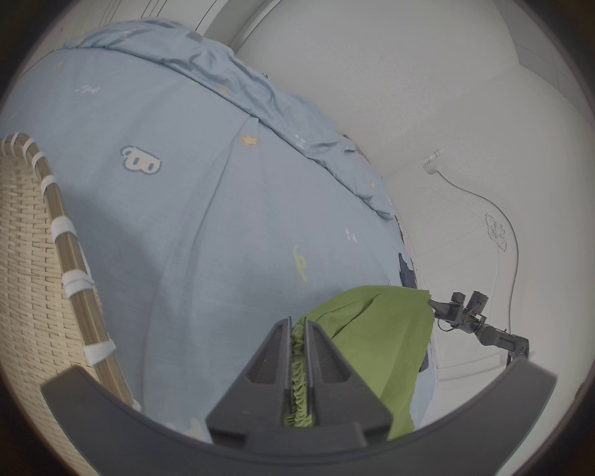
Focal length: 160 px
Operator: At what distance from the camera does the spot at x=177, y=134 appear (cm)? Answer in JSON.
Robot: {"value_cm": 16.2}
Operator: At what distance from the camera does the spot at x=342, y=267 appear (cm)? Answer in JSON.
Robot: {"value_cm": 29.3}
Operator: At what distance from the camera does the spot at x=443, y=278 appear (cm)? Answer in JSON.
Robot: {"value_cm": 68.8}
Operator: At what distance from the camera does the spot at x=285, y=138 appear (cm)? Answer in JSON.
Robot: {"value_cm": 36.2}
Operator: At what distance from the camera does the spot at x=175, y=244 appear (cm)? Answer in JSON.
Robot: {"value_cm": 12.4}
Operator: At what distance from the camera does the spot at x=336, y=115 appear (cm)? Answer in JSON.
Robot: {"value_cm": 114.9}
